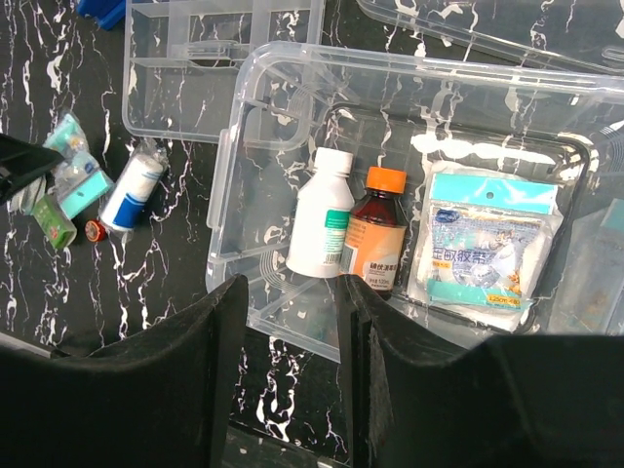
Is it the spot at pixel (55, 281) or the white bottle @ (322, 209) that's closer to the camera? white bottle @ (322, 209)
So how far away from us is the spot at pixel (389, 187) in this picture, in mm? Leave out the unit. 278
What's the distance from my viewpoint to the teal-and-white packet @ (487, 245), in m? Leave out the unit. 0.261
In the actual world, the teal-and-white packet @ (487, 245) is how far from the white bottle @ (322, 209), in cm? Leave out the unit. 12.0
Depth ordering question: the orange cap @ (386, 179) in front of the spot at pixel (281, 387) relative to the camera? yes
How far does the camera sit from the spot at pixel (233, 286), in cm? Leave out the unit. 12.5
